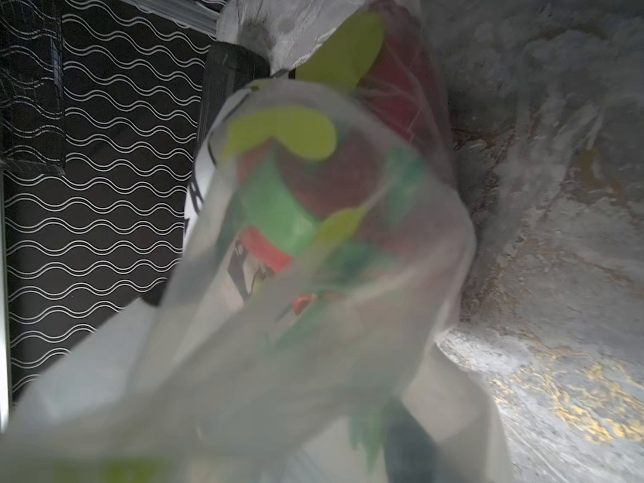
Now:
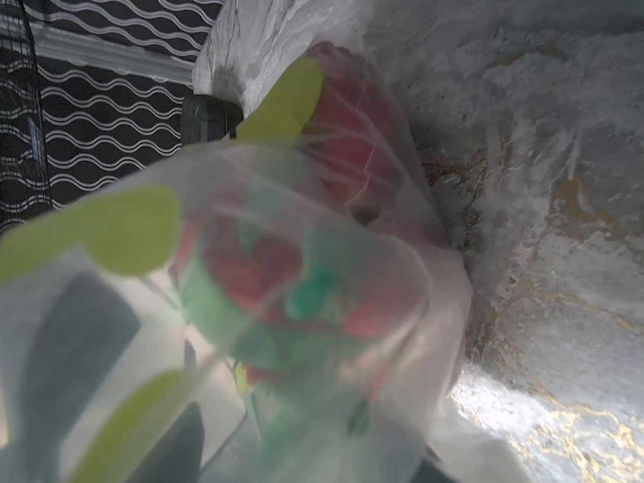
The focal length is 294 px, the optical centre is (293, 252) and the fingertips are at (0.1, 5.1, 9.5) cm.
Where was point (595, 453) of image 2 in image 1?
[568, 387]
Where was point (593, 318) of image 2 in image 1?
[587, 272]
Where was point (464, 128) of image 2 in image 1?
[498, 97]
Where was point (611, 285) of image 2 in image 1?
[607, 244]
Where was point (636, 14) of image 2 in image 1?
out of view
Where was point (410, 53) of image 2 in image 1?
[455, 21]
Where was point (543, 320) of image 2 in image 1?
[542, 274]
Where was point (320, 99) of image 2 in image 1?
[379, 55]
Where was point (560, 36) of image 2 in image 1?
[602, 16]
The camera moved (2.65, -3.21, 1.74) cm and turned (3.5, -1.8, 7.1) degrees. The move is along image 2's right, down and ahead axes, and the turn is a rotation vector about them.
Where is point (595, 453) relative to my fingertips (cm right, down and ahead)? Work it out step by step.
Match in image 1: (568, 387)
Lens distortion: small
Corrected for the turn = (568, 387) rotated by (-3.5, 1.8, -7.1) degrees = (611, 376)
Parallax in y = 376 - 453 = -77 px
Pixels from centre = 376 - 252 = 124 px
Depth = (focal length × move down - pixels from centre × move ahead) / parallax = (294 × (-3.21) - 124 × 1.74) / (-77) = (-943.74 - 215.76) / (-77) = -1159.5 / (-77) = 15.1 cm
Right of the camera ≈ 15.6 cm
Down from the camera ≈ 9.7 cm
From the fingertips = (right, down, depth) - fingertips = (15.6, 9.7, 15.1) - (0.1, 5.1, 9.5) = (15.5, 4.6, 5.6) cm
Between the fingers? no
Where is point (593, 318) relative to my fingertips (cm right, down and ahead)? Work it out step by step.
Match in image 1: (587, 272)
Lens distortion: small
Corrected for the turn = (587, 272) rotated by (-3.5, 1.8, -7.1) degrees = (608, 253)
Parallax in y = 253 - 318 = -65 px
Pixels from centre = 253 - 252 = 1 px
Depth = (focal length × move down - pixels from centre × move ahead) / parallax = (294 × (-3.21) - 1 × 1.74) / (-65) = (-943.74 - 1.74) / (-65) = -945.48 / (-65) = 14.5 cm
Right of the camera ≈ 14.9 cm
Down from the camera ≈ 3.1 cm
From the fingertips = (right, down, depth) - fingertips = (14.9, 3.1, 14.5) - (0.1, 5.1, 9.5) = (14.8, -2.0, 5.0) cm
Between the fingers? no
